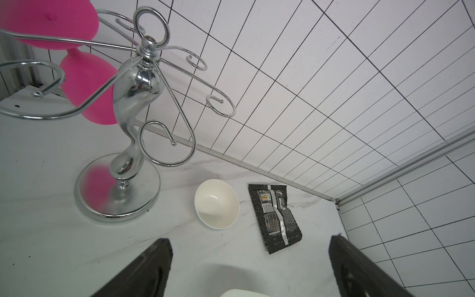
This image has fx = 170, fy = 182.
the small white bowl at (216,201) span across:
11.0 cm.
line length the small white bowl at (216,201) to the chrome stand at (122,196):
21.6 cm.
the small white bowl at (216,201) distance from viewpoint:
46.1 cm.
